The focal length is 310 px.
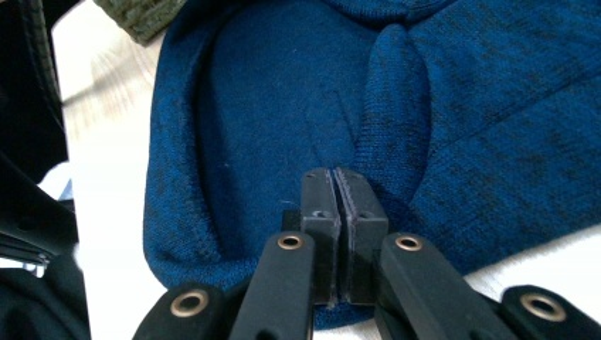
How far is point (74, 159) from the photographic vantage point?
0.709ft

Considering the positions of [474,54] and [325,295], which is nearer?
[325,295]

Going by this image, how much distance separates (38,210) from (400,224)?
47.1 cm

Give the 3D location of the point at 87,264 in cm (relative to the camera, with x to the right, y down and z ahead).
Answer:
(-11.1, 4.9, 16.0)

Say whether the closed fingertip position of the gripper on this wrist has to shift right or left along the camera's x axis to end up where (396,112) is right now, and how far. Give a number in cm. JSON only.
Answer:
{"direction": "right", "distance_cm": 2.6}

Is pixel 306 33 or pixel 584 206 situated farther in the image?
pixel 306 33

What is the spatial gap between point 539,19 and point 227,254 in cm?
14.2

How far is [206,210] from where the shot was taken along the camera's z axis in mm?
135

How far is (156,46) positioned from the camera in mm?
249

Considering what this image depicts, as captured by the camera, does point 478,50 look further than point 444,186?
Yes

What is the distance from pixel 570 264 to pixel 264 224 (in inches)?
3.79

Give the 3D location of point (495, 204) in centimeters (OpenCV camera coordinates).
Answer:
(5.5, 0.9, 8.5)

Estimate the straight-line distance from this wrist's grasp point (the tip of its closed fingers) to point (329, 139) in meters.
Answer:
0.027

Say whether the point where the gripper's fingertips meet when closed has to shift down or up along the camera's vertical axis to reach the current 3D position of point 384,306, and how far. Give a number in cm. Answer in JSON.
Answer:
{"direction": "down", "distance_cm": 2.3}

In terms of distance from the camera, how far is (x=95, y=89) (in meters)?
0.257

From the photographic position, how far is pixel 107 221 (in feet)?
0.560

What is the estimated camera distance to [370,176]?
0.102 meters

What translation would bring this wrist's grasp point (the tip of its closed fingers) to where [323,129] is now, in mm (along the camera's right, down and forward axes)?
(2, -26, 22)

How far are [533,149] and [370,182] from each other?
47mm

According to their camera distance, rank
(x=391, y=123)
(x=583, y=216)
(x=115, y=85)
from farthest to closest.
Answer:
(x=115, y=85) → (x=391, y=123) → (x=583, y=216)

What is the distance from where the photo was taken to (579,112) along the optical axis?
88 millimetres

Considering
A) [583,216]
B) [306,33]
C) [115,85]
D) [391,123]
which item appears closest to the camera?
[583,216]

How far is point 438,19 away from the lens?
0.462 ft

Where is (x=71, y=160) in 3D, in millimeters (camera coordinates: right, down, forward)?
(-162, -7, 217)

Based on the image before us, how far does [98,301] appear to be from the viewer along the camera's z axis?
145 millimetres

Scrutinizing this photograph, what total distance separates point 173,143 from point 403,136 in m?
0.121

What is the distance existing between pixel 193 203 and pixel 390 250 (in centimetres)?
9.6
